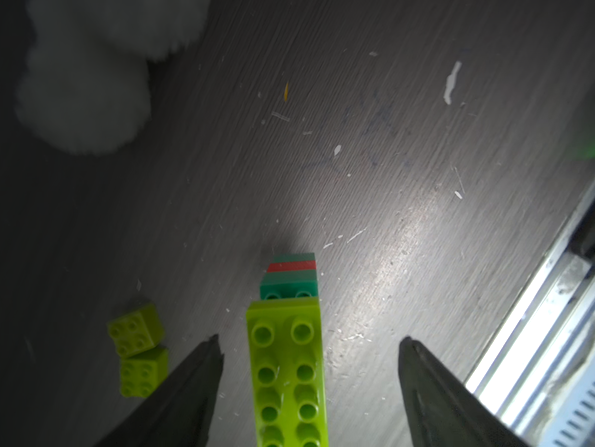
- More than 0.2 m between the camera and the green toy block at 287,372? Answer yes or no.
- no
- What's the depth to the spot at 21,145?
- 0.23 m
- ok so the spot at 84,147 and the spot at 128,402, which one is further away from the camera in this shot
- the spot at 128,402
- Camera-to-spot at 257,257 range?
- 0.23 m
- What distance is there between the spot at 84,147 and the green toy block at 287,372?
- 0.19 m
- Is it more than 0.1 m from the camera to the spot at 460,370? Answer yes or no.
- yes
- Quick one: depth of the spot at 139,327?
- 0.22 m
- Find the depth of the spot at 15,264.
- 0.24 m
